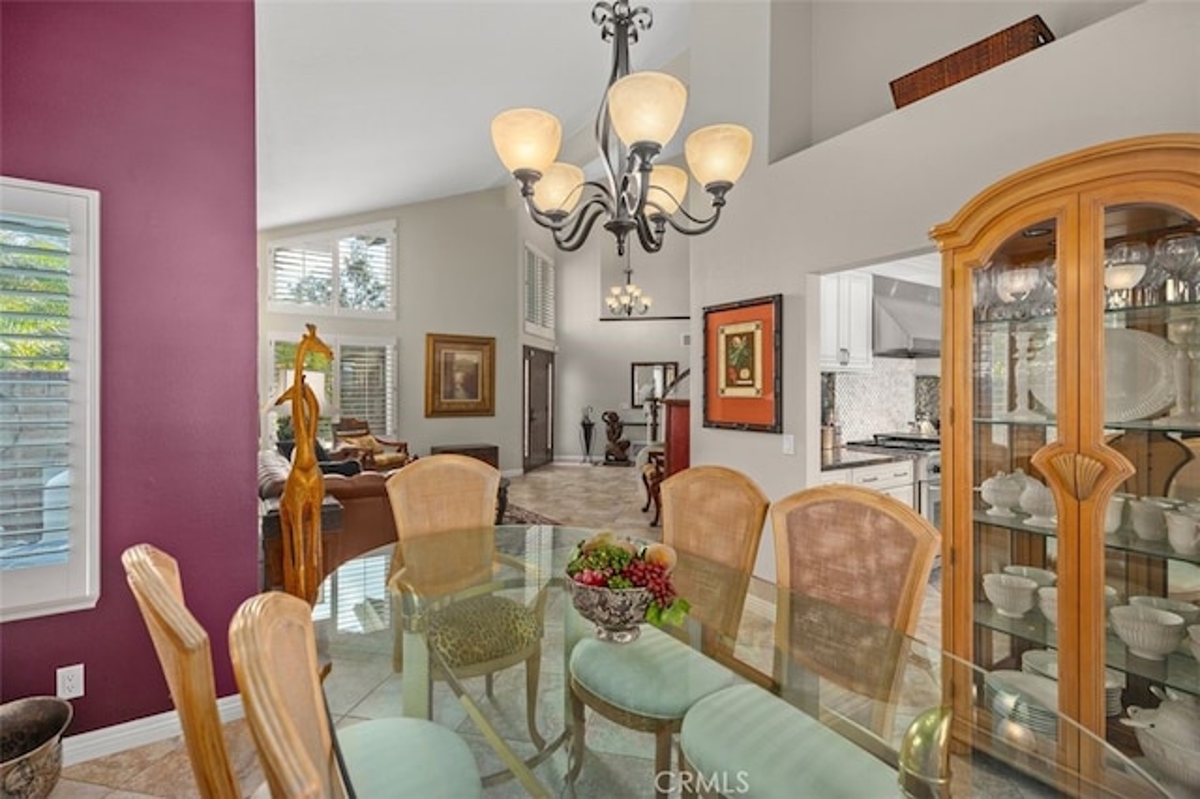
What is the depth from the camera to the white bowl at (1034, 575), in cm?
190.2
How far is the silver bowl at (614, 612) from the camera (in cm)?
150.0
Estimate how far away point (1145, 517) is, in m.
1.70
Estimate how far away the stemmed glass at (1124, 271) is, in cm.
172.7
